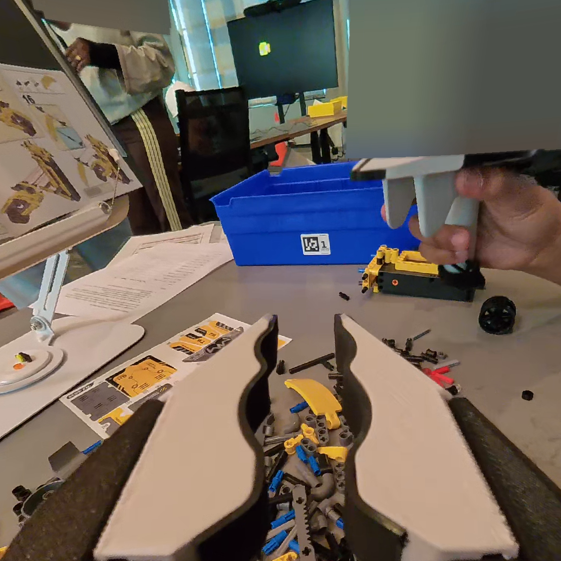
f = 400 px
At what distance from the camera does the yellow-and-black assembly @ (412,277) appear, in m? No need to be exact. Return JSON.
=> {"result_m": 0.45}
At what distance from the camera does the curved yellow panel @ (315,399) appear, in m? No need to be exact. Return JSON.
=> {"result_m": 0.29}
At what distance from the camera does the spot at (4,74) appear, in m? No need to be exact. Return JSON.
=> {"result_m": 0.40}
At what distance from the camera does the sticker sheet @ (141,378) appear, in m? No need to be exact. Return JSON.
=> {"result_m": 0.39}
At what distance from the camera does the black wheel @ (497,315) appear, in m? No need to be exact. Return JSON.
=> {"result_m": 0.35}
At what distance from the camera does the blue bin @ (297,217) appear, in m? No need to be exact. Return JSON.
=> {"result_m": 0.57}
